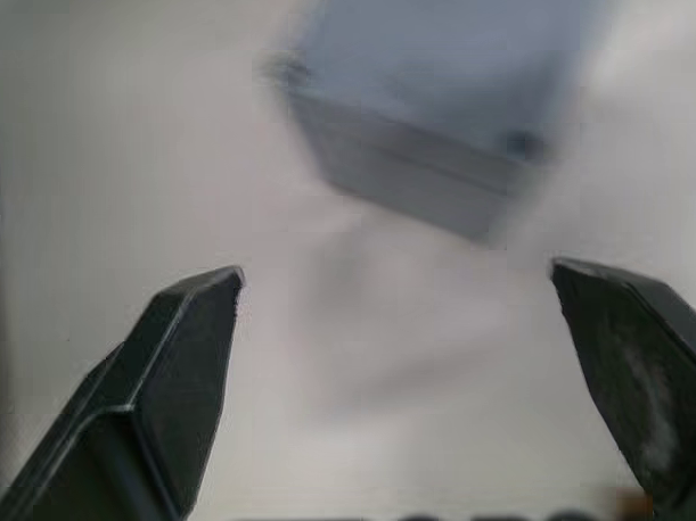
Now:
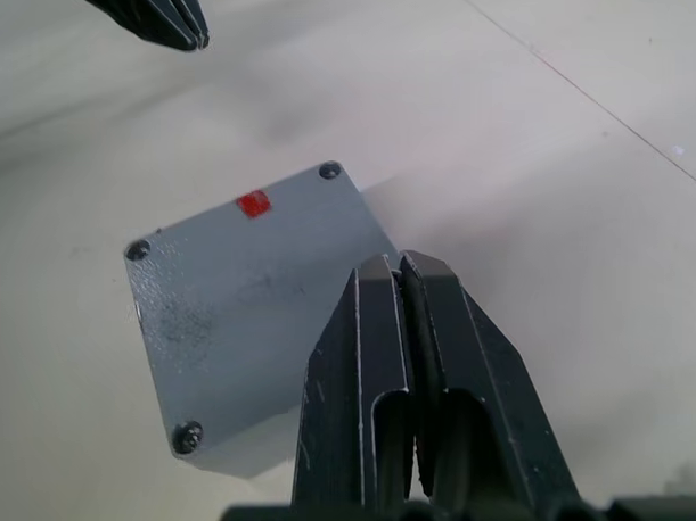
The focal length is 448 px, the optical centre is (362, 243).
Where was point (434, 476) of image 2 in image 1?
on the gripper
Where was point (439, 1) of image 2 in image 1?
out of view
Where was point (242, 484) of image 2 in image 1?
[437, 280]
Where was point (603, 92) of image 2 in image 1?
out of view
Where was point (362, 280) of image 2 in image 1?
on the gripper
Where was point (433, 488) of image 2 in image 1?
on the gripper
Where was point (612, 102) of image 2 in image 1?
out of view
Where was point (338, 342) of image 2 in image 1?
on the gripper
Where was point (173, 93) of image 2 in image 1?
out of view
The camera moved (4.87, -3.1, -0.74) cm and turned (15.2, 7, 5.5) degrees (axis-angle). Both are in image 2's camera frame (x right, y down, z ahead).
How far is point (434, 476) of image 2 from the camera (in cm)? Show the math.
In image 1: it moves with the camera, so can't triangulate
Estimated depth ≈ 6.6 cm
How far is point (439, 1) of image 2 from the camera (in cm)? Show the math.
In image 1: out of view, so can't triangulate
Estimated depth ≈ 29.2 cm
